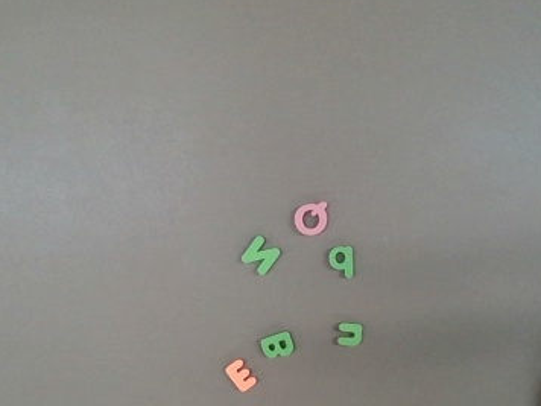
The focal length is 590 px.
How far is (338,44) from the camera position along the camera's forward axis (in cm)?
61.7

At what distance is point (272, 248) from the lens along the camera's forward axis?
2.005ft

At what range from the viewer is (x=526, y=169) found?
2.037 feet

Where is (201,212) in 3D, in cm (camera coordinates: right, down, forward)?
(-7.2, 1.0, 61.0)

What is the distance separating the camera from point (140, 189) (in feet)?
1.99

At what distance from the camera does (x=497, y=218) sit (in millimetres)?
619

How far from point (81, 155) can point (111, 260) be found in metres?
0.11

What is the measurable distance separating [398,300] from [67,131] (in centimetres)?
38.4

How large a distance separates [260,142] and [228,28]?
0.388ft

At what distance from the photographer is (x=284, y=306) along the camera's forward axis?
0.61m

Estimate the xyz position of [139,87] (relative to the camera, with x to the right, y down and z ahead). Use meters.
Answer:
(-0.134, -0.116, 0.610)

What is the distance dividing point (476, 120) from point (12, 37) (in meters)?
0.48

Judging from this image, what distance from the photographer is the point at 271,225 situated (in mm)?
612

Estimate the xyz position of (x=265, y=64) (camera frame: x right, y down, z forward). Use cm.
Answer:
(-0.6, -13.8, 61.5)

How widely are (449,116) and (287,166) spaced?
0.563ft

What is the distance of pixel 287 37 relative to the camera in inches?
24.24

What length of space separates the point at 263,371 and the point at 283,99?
0.28 m

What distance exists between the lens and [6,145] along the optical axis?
0.60 metres
